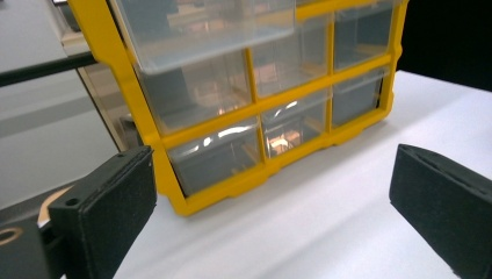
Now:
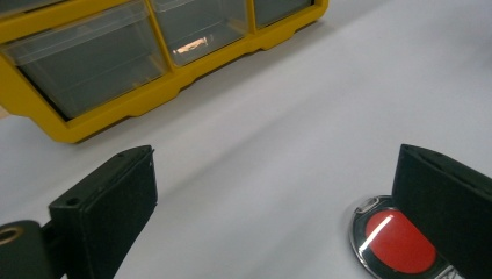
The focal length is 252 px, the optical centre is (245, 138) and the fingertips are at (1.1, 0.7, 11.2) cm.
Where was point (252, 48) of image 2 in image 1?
[327, 144]
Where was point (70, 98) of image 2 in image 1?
[191, 180]
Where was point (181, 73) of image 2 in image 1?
[271, 164]
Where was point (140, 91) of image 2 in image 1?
[240, 177]
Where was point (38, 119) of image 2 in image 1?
[171, 197]
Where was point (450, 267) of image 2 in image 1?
out of view
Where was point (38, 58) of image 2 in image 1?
[185, 157]
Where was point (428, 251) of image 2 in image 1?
out of view
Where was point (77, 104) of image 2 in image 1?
[194, 184]
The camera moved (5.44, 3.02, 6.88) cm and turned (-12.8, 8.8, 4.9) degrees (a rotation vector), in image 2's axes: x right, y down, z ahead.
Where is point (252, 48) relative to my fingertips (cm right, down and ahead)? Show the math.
Same point in image 1: (327, 144)
Lens distortion: small
With the camera's turn undone = (327, 144) rotated by (12.8, -8.8, -4.9) degrees = (285, 82)
Parallax in y = 82 − 48 = 34 px
Pixels from centre = 82 − 138 = -56 px
Depth = (focal length × move down − pixels from centre × move ahead) / parallax = (252 × 3.02 − (-56) × 6.88) / 34 = (761.04 − (-385.28)) / 34 = 1146.32 / 34 = 33.7 cm
Right of the camera = (x − centre x) × depth / focal length = (252 − 245) × 33.7 / 252 = 0.9 cm
Down from the camera = (y − centre y) × depth / focal length = (48 − 138) × 33.7 / 252 = -12.0 cm
From the fingertips = (right, down, depth) − fingertips = (0.9, -12.0, 33.7) − (1.1, 0.7, 11.2) = (-0.2, -12.7, 22.5) cm
Would closing now pinch that exact spot? no
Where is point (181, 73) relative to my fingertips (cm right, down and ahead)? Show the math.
Same point in image 1: (271, 164)
Lens distortion: small
With the camera's turn undone = (271, 164) rotated by (12.8, -8.8, -4.9) degrees = (232, 107)
Parallax in x = 232 − 181 = 51 px
Pixels from centre = 232 − 245 = -13 px
Depth = (focal length × move right − pixels from centre × move ahead) / parallax = (252 × 5.44 − (-13) × 6.88) / 51 = (1370.88 − (-89.44)) / 51 = 1460.32 / 51 = 28.6 cm
Right of the camera = (x − centre x) × depth / focal length = (181 − 245) × 28.6 / 252 = -7.3 cm
Down from the camera = (y − centre y) × depth / focal length = (73 − 138) × 28.6 / 252 = -7.4 cm
From the fingertips = (right, down, depth) − fingertips = (-7.3, -7.4, 28.6) − (1.1, 0.7, 11.2) = (-8.4, -8.1, 17.4) cm
Would closing now pinch that exact spot? no
